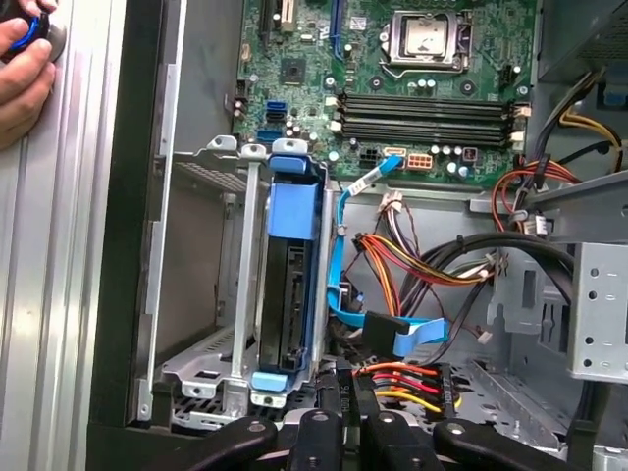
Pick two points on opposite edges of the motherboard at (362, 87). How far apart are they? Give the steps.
Physical size: about 24.4 cm
Opposite edges: (236, 83), (528, 94)
Size in pixels = sqrt((528 - 236)^2 + (94 - 83)^2) = 292 px
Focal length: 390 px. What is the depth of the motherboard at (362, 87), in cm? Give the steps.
Depth = focal length * physical size / size in pixels = 390 * 24.4 / 292 = 32.6 cm
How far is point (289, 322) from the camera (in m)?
0.195
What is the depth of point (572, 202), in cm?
24.7
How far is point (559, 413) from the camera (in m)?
0.238
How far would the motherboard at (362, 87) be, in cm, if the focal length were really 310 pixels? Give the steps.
Depth = focal length * physical size / size in pixels = 310 * 24.4 / 292 = 25.9 cm
